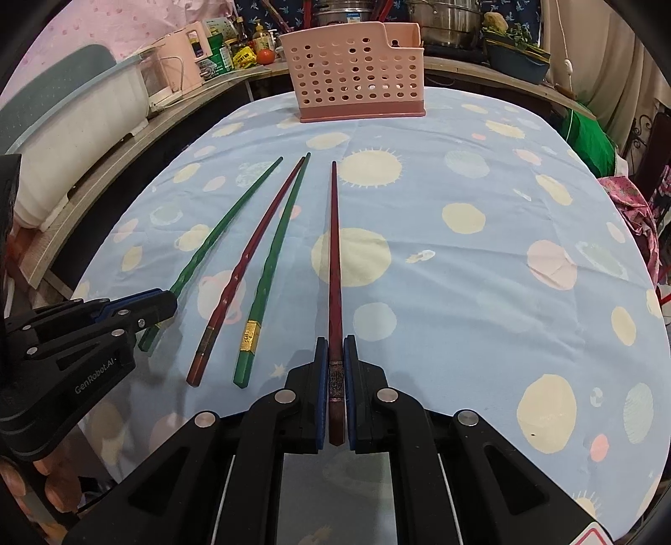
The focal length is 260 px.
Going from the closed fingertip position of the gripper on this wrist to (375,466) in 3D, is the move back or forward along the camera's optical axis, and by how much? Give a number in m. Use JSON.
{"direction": "back", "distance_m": 0.029}

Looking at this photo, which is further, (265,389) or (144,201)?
(144,201)

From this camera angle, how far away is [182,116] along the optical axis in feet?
1.231

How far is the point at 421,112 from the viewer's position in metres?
0.300

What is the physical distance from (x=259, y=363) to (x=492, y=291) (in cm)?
14.7

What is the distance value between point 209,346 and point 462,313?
15.6 cm

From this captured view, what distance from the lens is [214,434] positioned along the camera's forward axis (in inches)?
2.15

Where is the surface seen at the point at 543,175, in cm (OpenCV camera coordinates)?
(22.7, -11.7, 20.0)

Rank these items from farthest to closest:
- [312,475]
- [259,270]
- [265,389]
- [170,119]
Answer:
1. [170,119]
2. [259,270]
3. [265,389]
4. [312,475]

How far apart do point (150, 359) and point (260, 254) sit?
0.118 metres

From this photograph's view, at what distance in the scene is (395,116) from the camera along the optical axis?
299 mm

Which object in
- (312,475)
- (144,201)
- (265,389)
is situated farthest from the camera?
(144,201)

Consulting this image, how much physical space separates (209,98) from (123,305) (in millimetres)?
561

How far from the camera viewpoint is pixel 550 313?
124 mm

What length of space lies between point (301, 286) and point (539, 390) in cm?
16.0

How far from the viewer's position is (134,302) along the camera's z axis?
121mm

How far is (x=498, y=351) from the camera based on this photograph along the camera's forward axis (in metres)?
0.121

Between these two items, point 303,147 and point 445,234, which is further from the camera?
point 303,147

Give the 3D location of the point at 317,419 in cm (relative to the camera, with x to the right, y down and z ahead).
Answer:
(-0.6, 3.9, 6.7)

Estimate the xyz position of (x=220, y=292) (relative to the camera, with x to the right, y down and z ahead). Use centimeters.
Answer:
(-8.3, 0.7, 17.2)

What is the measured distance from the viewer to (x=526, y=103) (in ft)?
1.689

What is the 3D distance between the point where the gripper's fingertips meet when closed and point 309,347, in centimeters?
2.0

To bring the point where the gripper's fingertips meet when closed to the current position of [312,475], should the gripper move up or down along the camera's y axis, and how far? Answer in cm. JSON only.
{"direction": "down", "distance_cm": 5.8}

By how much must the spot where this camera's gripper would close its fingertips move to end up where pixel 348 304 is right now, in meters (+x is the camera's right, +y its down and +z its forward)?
(0.005, -0.023, 0.024)

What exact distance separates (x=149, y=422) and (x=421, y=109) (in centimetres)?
45.7

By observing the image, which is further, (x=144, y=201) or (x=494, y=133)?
(x=144, y=201)

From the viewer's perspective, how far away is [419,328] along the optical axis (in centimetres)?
13.8
